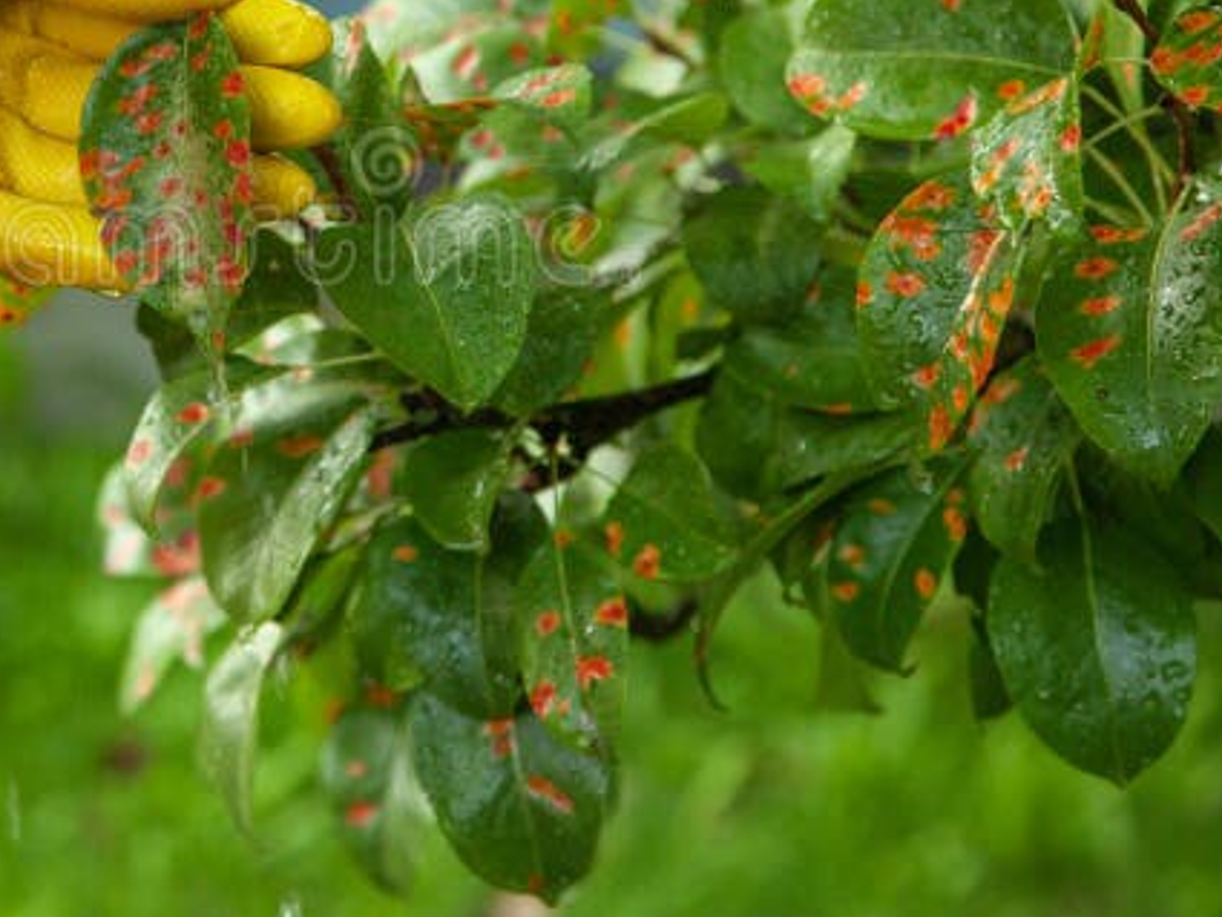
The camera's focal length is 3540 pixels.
<question>What's the distance from my viewpoint to the surface at column 904, row 44? Round it.</question>
<answer>About 0.77 metres</answer>
<question>What's the distance from my viewpoint to the surface at column 441, row 717? Round it.</question>
<answer>About 0.87 metres</answer>
<question>What's the distance from my viewpoint to the surface at column 470, row 602? Round it.</question>
<answer>About 0.85 metres</answer>
<question>What's the distance from my viewpoint to the leaf with red spots at column 173, row 171? Round it.</question>
<answer>About 0.77 metres</answer>
<question>What's the distance from my viewpoint to the surface at column 176, row 38? Round it.</question>
<answer>About 0.79 metres</answer>
<question>How far is the surface at column 904, row 44 to the leaf with red spots at column 173, row 171? Round it.</question>
<answer>About 0.16 metres</answer>
